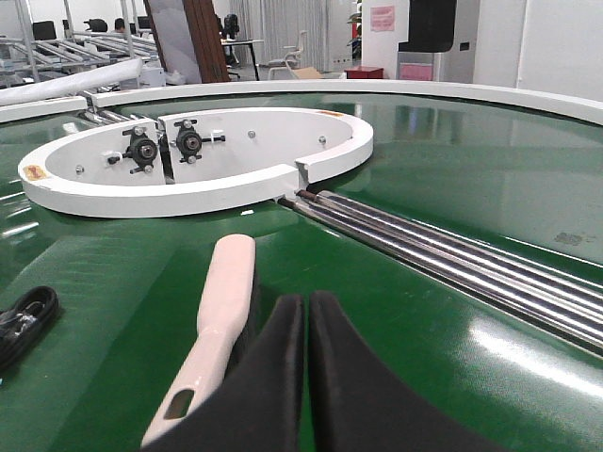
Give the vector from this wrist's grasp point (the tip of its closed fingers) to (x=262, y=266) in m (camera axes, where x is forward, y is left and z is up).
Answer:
(0.386, 0.045, -0.032)

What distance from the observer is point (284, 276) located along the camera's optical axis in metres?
0.49

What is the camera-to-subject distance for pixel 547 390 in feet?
1.07

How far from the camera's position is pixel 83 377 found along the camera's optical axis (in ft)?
1.19

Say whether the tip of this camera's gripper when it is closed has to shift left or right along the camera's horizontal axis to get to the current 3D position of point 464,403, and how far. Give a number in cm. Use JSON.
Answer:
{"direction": "right", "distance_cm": 10.9}

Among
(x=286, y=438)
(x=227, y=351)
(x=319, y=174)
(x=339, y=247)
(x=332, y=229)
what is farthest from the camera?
(x=319, y=174)

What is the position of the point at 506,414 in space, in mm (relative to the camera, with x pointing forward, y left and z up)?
(310, -133, -135)

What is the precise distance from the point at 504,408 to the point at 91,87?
6.319ft

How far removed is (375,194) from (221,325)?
434 millimetres

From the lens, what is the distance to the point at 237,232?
1.938ft

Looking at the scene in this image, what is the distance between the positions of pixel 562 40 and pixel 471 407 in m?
3.46

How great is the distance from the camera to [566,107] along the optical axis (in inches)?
43.84

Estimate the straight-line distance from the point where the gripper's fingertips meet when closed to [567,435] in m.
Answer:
0.26

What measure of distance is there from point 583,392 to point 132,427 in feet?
1.01

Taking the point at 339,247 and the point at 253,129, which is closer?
the point at 339,247

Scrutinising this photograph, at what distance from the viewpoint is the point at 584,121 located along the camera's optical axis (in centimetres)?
106.4

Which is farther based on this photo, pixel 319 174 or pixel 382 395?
pixel 319 174

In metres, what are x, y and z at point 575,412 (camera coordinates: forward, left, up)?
(0.307, -0.177, -0.133)

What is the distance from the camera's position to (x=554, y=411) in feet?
1.01

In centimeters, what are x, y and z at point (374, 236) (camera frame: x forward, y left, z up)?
(56.6, -8.6, -3.2)

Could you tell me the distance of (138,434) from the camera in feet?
1.02

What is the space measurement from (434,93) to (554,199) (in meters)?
0.89

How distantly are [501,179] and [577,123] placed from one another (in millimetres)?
452

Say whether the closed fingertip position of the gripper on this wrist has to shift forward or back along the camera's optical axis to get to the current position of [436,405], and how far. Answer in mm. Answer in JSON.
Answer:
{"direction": "forward", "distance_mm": 200}

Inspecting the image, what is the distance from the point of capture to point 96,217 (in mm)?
644

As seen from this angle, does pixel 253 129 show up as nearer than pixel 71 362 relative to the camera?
No

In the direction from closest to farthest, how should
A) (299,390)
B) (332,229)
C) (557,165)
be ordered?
(299,390)
(332,229)
(557,165)
